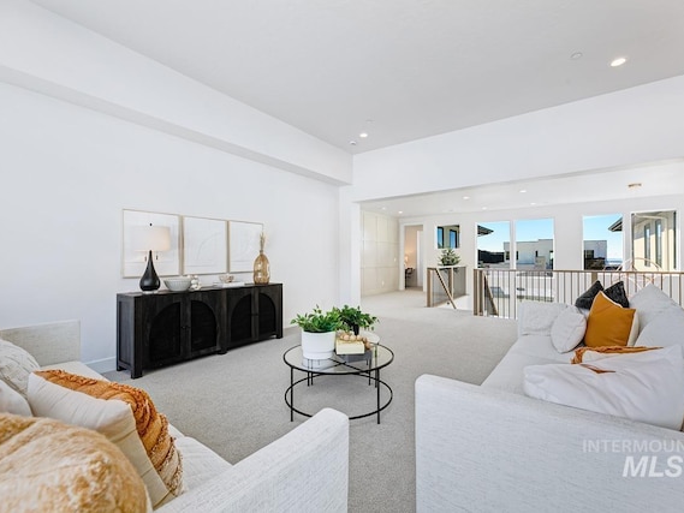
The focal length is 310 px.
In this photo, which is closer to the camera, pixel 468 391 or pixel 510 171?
pixel 468 391

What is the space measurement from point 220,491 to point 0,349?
1.43 m

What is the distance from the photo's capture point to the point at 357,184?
5.56 m

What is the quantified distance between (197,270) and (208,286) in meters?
0.24

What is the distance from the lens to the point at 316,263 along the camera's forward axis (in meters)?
5.43

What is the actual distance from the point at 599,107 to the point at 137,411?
189 inches

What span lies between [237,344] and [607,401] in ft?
11.7

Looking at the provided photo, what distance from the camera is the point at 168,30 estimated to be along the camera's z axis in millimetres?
2590

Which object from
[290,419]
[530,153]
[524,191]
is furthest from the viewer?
[524,191]

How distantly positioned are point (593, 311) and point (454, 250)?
7577mm

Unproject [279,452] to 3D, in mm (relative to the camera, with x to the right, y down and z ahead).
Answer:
(-158, 499, 801)

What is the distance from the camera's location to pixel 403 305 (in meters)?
7.19

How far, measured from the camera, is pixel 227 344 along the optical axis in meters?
3.68

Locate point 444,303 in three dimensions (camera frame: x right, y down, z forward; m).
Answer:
(2.54, 1.16, 7.73)

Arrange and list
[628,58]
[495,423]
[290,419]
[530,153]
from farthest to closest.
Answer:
1. [530,153]
2. [628,58]
3. [290,419]
4. [495,423]

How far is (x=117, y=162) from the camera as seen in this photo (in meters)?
3.15

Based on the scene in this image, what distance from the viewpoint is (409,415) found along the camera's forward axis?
2208 mm

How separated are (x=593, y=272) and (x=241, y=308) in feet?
19.3

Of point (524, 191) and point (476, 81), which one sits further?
point (524, 191)

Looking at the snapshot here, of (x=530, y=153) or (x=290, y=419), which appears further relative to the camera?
(x=530, y=153)

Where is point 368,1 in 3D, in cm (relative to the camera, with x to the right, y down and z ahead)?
(19, -184, 226)

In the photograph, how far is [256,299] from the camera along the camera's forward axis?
4020 millimetres

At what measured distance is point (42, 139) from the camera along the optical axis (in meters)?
2.73
